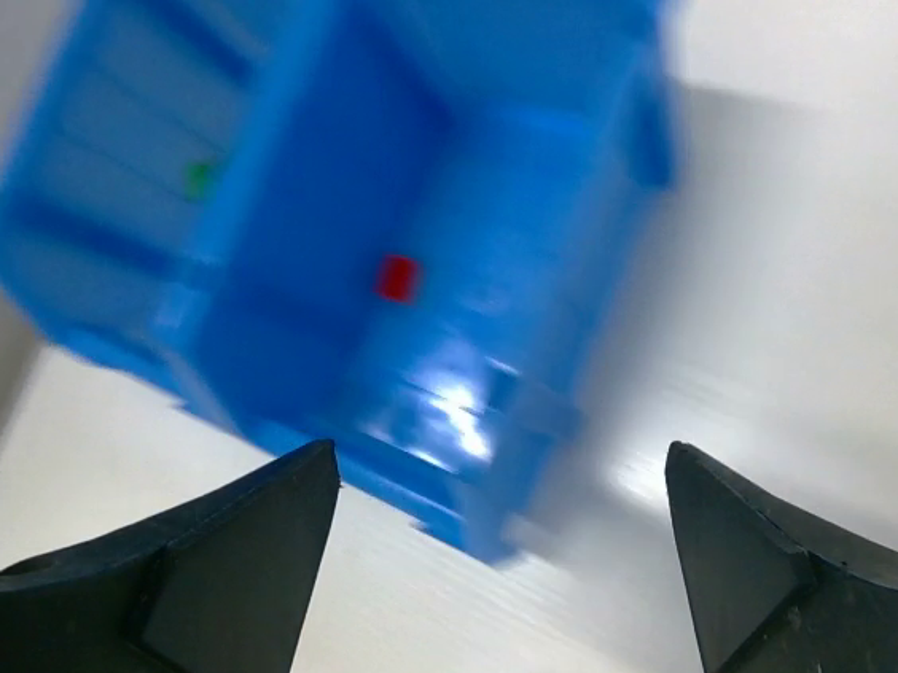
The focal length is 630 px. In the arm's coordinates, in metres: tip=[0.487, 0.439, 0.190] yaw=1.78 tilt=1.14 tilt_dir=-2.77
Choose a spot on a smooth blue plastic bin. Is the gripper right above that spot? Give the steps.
Smooth blue plastic bin: at (483, 142)
Where the gripper would land: (622, 494)
Gap right in the picture ≈ -0.069 m
Gap up in the picture ≈ 0.192 m
Picture right, in the arm's axes = (cos(yaw), sin(yaw)) = (cos(1.78), sin(1.78)) = (-0.208, 0.978)
Picture up, in the arm's axes = (-sin(yaw), cos(yaw)) = (-0.978, -0.208)
Move = gap right × picture right + gap up × picture up = -0.069 × (-0.208, 0.978) + 0.192 × (-0.978, -0.208) = (-0.173, -0.107) m
Target = tip + move = (0.487, 0.439) + (-0.173, -0.107) = (0.314, 0.332) m
Distance to move = √((-0.173)² + (-0.107)²) = 0.203 m
Lined up (within 0.02 m)? 0.203 ≥ 0.02, so no
